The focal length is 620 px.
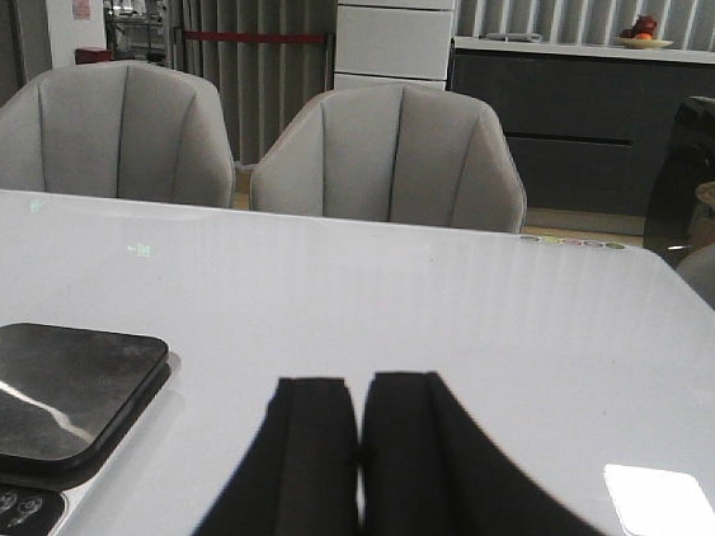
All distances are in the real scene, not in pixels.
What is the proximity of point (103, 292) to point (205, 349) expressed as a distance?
0.537 feet

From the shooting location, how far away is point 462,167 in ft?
3.634

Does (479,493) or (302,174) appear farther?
(302,174)

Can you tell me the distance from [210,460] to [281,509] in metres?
0.340

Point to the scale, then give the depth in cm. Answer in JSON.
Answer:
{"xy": [42, 399], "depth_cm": 38.9}

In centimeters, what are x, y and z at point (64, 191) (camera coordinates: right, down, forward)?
(-56.0, -14.7, 118.5)

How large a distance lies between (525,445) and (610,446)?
0.200 ft

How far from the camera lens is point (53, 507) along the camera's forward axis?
0.326 metres

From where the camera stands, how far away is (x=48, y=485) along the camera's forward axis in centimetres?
33.9

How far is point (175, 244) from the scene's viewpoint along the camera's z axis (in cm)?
76.3

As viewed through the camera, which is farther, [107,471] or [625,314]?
[625,314]

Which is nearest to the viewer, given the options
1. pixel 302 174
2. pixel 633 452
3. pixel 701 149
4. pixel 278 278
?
pixel 633 452

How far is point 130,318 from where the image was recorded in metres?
0.577

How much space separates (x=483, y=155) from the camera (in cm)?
107.3

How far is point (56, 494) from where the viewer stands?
33.4cm

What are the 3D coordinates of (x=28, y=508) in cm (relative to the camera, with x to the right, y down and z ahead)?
(-16.9, 12.3, 32.4)

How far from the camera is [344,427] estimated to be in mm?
109

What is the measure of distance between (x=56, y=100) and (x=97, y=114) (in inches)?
2.89
